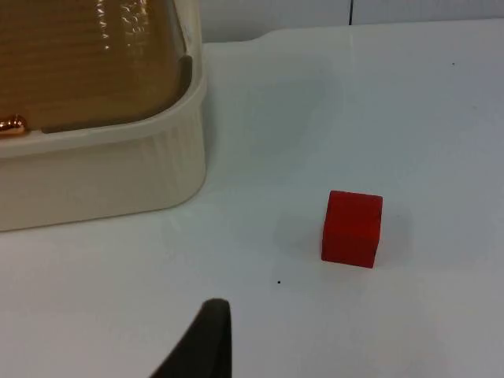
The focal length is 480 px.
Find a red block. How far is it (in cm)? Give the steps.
Pixel: (352, 227)
Opposite edges: (347, 264), (357, 193)
Apparent size = √((357 − 347)² + (264 − 193)²) = 72 px
True size ≈ 6.7 cm
Distance = focal length × true size ÷ apparent size = 480 × 6.7 ÷ 72 = 44.7 cm
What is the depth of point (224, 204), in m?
0.51
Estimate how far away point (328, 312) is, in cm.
42.0
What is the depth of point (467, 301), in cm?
41.8
